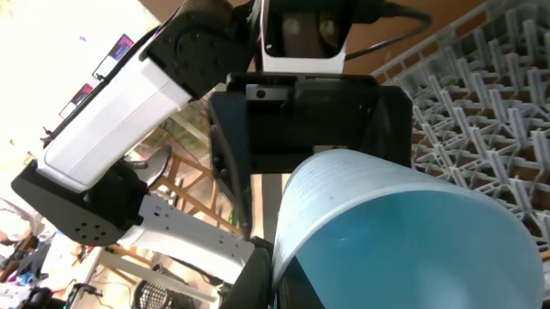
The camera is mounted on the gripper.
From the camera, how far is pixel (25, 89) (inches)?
103 in
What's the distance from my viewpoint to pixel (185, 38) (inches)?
9 in
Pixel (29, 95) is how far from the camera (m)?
2.66 m
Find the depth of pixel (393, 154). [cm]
16 cm
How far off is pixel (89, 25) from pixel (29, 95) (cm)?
96 cm
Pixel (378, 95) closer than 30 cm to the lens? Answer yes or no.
yes
